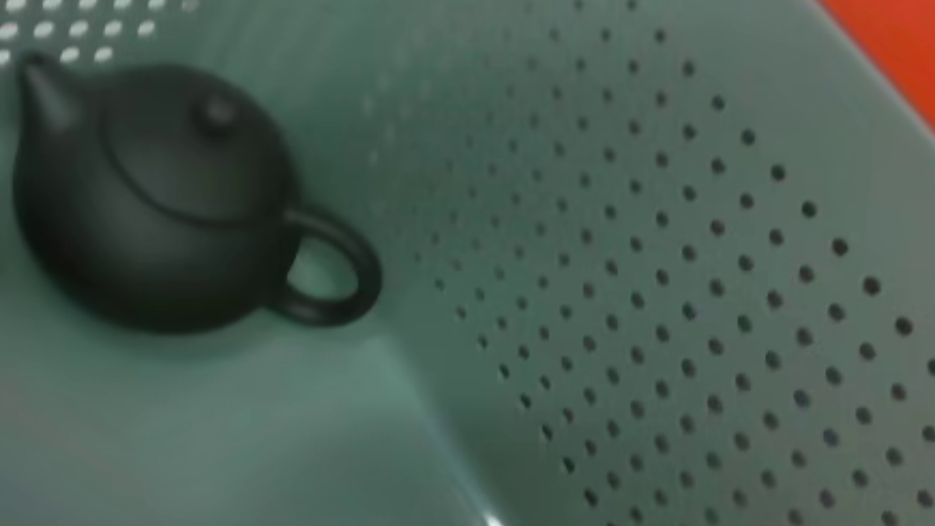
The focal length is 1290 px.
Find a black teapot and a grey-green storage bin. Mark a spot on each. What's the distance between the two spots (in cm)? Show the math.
Black teapot: pixel (161, 213), depth ~ 32.5 cm
Grey-green storage bin: pixel (640, 408), depth ~ 32.1 cm
Difference across the image ~ 12.8 cm
Depth difference = 32.5 - 32.1 = 0.4 cm
Straight-line distance = sqrt(difference across the image**2 + depth difference**2) = sqrt(12.8**2 + 0.4**2) = 12.8 cm
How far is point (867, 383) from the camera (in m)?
0.274
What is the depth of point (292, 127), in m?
0.390
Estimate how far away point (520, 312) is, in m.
0.344
